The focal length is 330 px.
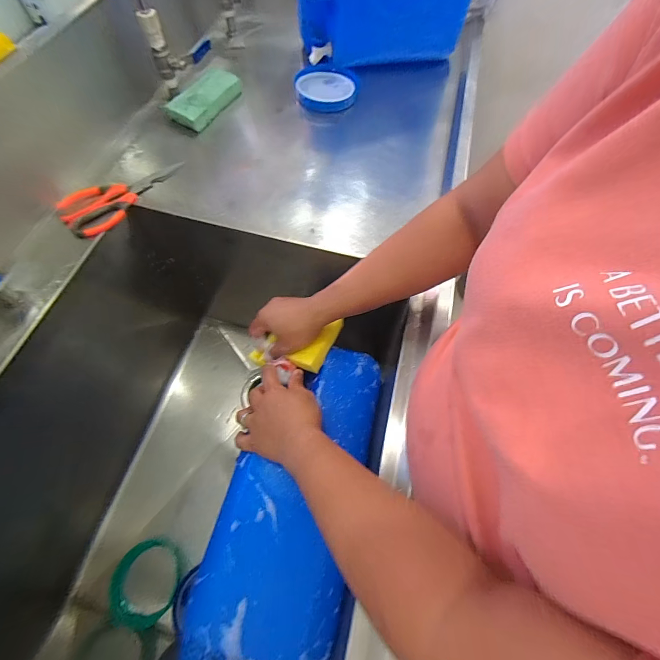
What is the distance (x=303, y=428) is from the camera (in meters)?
0.351

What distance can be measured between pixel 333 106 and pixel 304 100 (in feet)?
0.182

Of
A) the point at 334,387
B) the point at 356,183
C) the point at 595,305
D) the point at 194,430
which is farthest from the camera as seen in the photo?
the point at 194,430

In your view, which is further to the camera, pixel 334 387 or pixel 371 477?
pixel 334 387

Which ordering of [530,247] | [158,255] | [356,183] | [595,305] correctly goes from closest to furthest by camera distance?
[595,305]
[530,247]
[356,183]
[158,255]

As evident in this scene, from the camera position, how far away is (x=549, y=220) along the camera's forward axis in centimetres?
16.4

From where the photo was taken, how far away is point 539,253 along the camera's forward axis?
0.538 feet

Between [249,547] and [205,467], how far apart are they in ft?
1.262

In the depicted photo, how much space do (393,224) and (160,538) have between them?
2.359ft

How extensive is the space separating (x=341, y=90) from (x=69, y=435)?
3.342 ft

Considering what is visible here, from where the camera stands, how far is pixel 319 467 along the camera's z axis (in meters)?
0.295

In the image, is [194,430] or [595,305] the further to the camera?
[194,430]

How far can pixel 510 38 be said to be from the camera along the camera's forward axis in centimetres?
80.4

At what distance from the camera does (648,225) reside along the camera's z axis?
0.449 feet

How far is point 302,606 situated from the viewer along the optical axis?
342 millimetres

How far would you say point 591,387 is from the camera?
0.136 meters

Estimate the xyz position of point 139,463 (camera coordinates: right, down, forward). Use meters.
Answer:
(-0.411, 0.288, 0.707)

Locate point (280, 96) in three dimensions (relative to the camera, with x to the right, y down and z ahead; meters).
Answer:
(-0.100, -0.472, 0.660)

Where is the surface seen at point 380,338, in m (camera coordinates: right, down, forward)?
(0.120, 0.021, 0.774)

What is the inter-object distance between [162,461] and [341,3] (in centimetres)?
97.1

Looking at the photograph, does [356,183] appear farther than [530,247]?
Yes

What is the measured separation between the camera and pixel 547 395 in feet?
0.491

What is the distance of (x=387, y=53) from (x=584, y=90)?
626 millimetres
